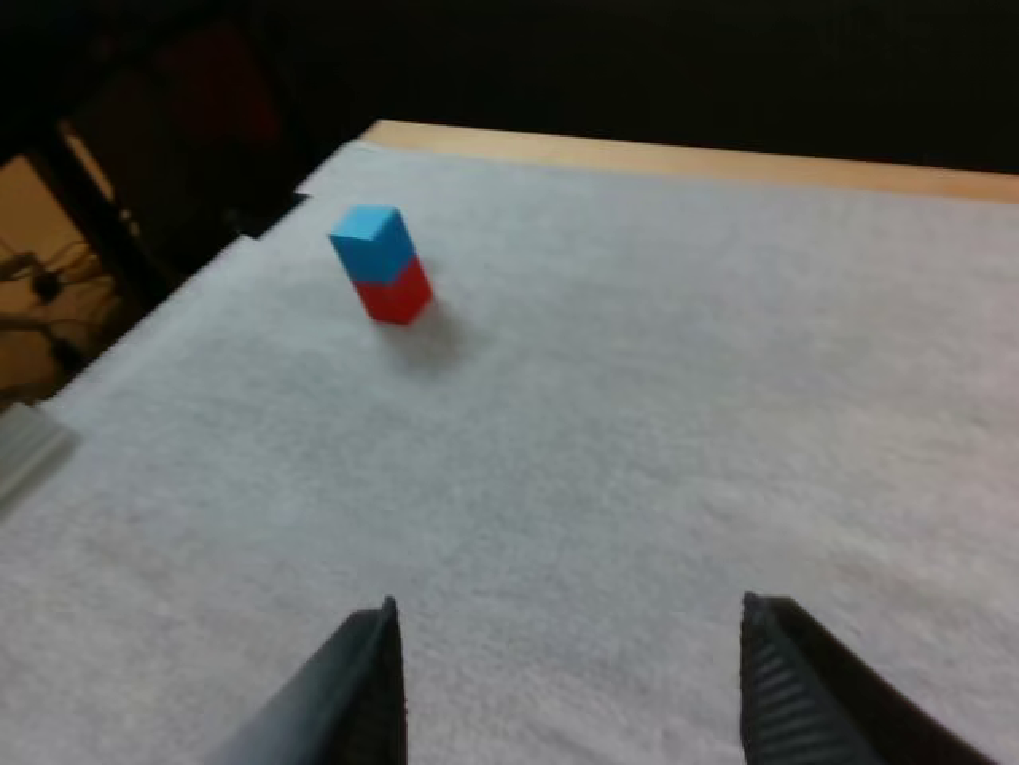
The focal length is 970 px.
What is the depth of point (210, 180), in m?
1.873
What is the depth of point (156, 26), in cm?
140.4
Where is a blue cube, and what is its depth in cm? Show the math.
Location: (373, 246)
Endpoints: (355, 208), (391, 280)
Size in pixels = √((391 − 355)² + (280 − 208)²) = 80 px
Real size ≈ 5.9 cm
Depth = focal length × real size ÷ size in pixels = 970 × 5.9 ÷ 80 = 71.5 cm
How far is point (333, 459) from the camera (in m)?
0.635
